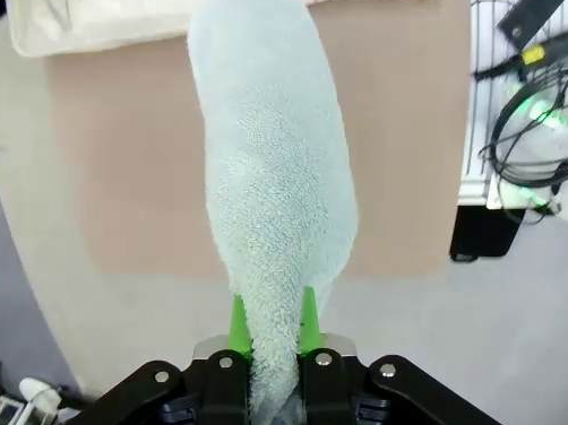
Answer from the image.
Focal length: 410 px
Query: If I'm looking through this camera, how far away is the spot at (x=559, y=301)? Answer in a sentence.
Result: From the viewpoint of this photo, the spot at (x=559, y=301) is 1754 mm away.
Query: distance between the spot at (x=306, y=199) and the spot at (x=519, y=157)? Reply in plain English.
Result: Straight-line distance, the spot at (x=306, y=199) to the spot at (x=519, y=157): 605 mm.
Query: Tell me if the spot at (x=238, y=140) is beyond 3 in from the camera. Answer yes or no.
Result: Yes
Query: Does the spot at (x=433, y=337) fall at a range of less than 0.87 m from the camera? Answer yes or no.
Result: No
